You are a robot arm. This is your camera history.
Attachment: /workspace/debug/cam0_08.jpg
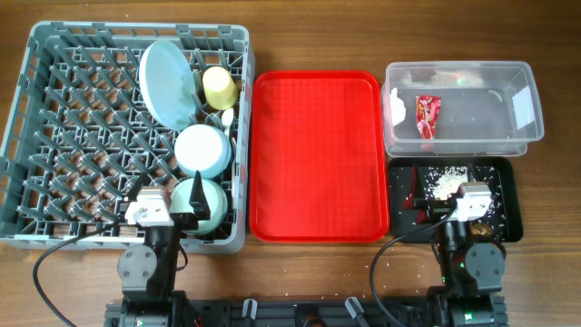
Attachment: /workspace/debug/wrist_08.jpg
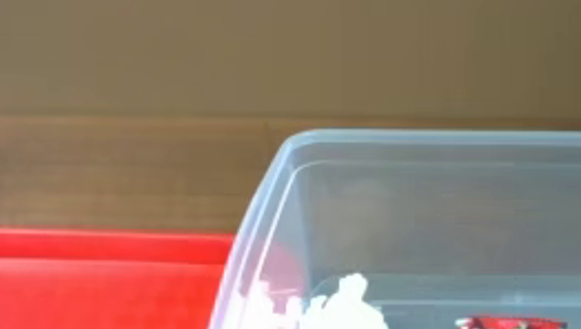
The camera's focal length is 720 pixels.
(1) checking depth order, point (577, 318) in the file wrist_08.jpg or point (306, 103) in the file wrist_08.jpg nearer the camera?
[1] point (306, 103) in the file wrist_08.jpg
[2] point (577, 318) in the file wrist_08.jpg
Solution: 2
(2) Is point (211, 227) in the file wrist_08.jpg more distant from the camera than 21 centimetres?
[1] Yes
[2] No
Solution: 1
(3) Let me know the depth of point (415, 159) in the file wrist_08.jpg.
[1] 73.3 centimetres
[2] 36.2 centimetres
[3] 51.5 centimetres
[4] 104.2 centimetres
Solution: 2
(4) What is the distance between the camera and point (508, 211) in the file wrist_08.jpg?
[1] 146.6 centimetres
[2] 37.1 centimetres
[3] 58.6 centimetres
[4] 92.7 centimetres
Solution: 2
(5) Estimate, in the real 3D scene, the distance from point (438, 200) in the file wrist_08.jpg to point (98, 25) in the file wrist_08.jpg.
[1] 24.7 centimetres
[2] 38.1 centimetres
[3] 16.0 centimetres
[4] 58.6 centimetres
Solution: 2
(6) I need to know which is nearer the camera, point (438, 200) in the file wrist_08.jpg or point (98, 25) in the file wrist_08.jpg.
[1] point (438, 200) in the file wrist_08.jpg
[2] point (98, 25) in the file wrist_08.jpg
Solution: 1
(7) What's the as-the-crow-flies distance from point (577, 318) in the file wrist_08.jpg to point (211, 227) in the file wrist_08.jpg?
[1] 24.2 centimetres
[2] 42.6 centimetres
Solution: 1
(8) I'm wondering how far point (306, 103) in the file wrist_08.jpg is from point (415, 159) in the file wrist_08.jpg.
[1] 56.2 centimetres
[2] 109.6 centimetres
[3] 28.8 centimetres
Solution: 3
